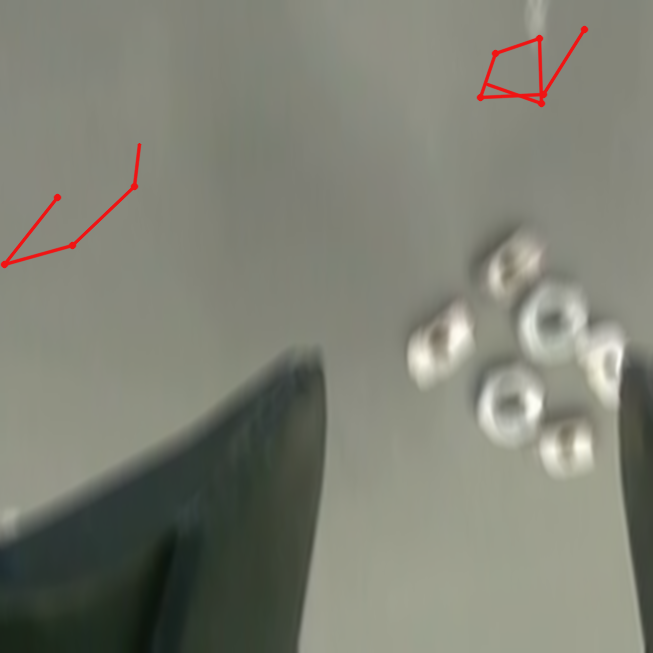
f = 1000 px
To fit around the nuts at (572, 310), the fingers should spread 15 millimetres.
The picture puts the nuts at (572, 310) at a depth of 208 millimetres.
